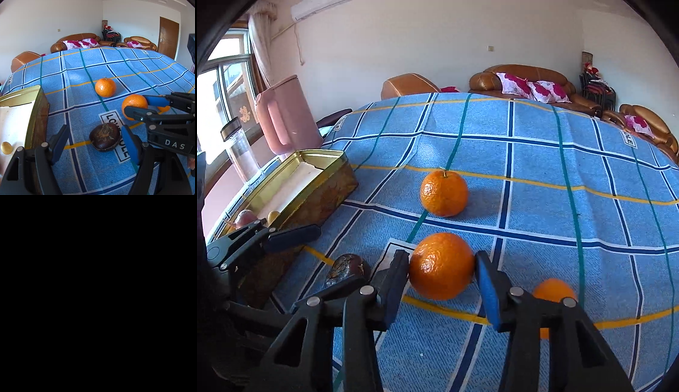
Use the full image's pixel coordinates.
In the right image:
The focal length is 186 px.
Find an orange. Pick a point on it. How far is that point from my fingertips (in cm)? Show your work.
Where the fingertips would meet: pixel (441, 258), depth ≈ 12.9 cm
Orange: pixel (442, 265), depth ≈ 10.3 cm
Forward = object depth - fingertip depth = 10.3 - 12.9 = -2.6 cm
Right of the fingertips ≈ 0.0 cm
Down from the fingertips ≈ -0.3 cm
Distance = √(forward² + right² + down²) = √((-2.6)² + 0.0² + (-0.3)²) = 2.6 cm
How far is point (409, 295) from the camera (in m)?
0.128
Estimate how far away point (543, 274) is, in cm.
12.2
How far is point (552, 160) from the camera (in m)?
0.211
